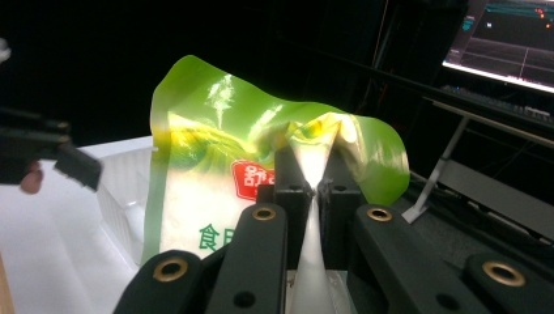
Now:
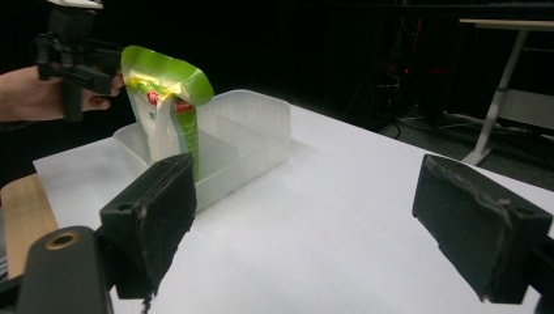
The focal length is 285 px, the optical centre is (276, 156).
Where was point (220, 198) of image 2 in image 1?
hidden
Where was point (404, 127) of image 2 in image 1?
hidden
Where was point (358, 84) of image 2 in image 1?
hidden
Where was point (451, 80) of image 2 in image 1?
[405, 140]
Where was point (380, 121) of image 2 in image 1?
hidden
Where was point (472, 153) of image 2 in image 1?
[412, 208]
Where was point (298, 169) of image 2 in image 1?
hidden
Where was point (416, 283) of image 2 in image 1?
out of view
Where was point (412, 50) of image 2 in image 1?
[377, 103]
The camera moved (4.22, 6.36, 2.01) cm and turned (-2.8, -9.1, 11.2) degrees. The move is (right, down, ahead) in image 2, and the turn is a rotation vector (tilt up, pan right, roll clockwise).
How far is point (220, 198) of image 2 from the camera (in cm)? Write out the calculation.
Match in image 1: hidden, so can't triangulate
Estimated depth ~ 39.3 cm
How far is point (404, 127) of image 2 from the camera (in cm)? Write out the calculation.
Match in image 1: hidden, so can't triangulate
Estimated depth ~ 196.1 cm
